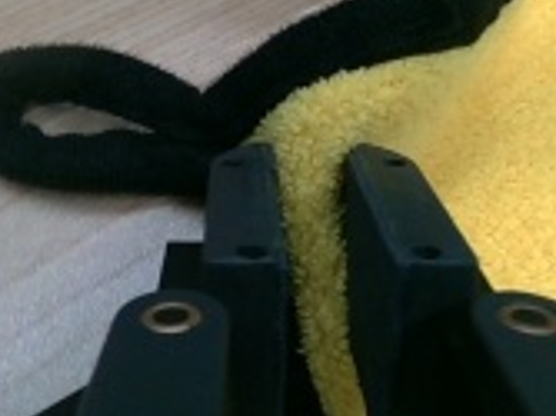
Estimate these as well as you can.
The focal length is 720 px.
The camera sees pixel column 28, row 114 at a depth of 12.2 cm.
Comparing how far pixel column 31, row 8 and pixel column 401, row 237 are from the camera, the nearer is pixel column 401, row 237.
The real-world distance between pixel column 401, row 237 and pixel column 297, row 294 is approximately 1.9 cm.
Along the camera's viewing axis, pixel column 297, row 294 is 9.1 cm out.
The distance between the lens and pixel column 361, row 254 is 8.5 cm.
